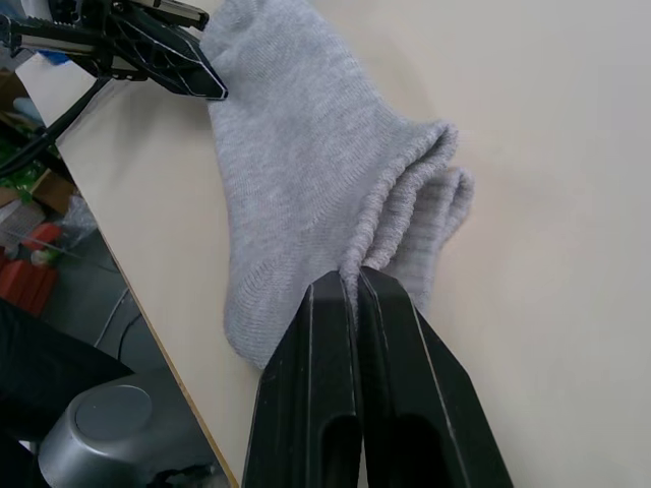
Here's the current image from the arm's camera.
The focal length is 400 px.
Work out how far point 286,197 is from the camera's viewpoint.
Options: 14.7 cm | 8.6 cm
14.7 cm
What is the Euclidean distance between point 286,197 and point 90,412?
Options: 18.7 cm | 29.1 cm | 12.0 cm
29.1 cm
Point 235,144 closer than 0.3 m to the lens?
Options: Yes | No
Yes
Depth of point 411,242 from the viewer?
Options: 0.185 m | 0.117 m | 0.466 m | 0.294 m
0.117 m
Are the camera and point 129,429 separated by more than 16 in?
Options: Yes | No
No
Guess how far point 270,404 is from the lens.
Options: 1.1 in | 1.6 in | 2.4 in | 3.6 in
2.4 in
